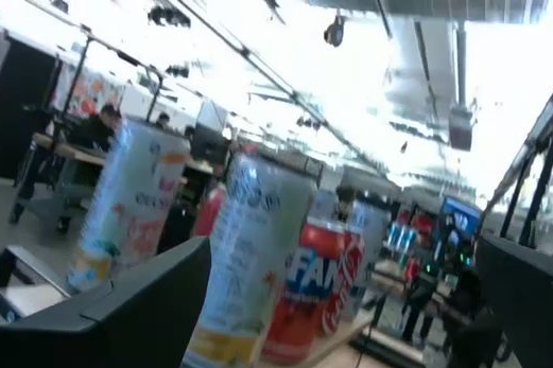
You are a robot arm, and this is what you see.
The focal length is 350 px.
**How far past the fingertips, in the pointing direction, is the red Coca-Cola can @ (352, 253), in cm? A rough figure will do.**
23 centimetres

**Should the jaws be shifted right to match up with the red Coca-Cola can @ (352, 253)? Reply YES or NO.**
YES

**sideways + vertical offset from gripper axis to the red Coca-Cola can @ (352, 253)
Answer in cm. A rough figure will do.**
3 centimetres to the right, then 13 centimetres down

